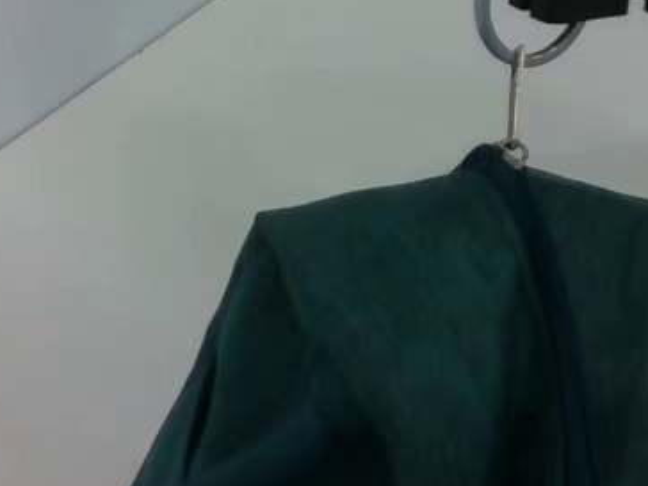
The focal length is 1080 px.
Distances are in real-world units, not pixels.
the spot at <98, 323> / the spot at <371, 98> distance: 18.9 centimeters
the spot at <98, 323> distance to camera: 43.1 centimeters
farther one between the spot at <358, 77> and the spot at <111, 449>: The spot at <358, 77>
